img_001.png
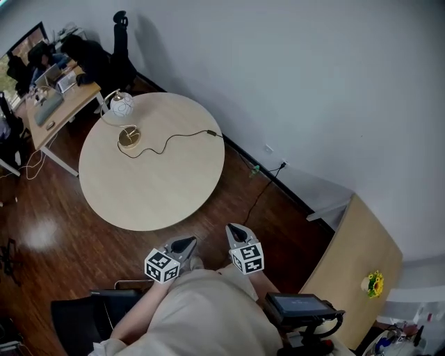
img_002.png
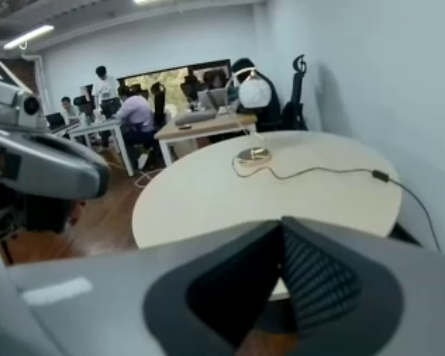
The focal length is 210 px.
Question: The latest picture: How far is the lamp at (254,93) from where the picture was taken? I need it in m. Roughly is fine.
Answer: Estimated at 0.8 m.

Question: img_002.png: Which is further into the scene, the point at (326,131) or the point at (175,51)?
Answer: I'd go with the point at (175,51).

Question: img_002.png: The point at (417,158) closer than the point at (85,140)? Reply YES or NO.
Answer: YES

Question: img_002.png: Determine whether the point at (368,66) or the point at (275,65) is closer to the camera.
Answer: The closer one is the point at (368,66).

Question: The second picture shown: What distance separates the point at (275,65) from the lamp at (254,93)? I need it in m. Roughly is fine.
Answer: Estimated: 3.0 m.

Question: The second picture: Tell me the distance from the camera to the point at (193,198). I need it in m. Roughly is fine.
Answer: That's 0.8 m.

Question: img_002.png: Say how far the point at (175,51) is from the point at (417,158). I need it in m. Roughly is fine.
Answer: That's roughly 4.3 m.

